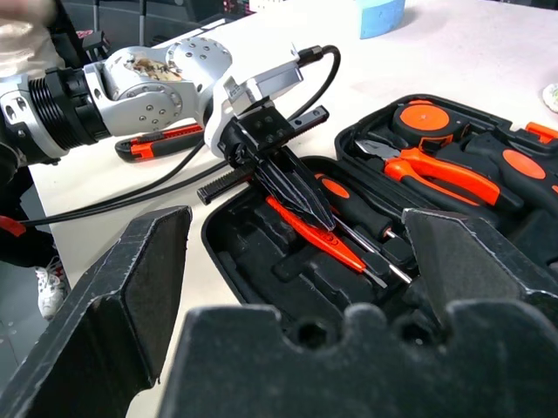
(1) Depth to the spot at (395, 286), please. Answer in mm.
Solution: Looks like 221 millimetres.
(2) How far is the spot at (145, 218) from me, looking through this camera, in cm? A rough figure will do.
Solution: Approximately 8 centimetres.
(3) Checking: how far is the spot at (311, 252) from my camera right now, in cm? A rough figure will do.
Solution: The spot at (311, 252) sits about 26 centimetres away.
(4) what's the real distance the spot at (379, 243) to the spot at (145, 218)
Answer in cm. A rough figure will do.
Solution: It comes to 20 centimetres.
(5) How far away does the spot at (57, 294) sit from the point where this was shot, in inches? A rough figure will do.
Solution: 38 inches or so.
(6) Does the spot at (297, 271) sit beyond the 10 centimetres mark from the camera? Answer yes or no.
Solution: yes
